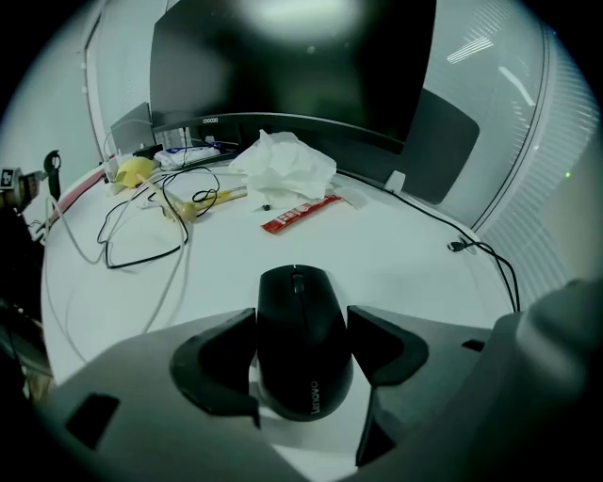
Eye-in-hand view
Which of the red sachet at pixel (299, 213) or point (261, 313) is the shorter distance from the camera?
point (261, 313)
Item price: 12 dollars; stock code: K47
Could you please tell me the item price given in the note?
The item price given is 12 dollars.
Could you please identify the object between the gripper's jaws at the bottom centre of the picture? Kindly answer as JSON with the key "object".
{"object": "computer mouse"}
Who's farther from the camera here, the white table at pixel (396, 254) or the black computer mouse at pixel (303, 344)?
white table
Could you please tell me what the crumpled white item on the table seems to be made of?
It seems to be made of thin, soft tissue paper.
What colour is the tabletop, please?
White
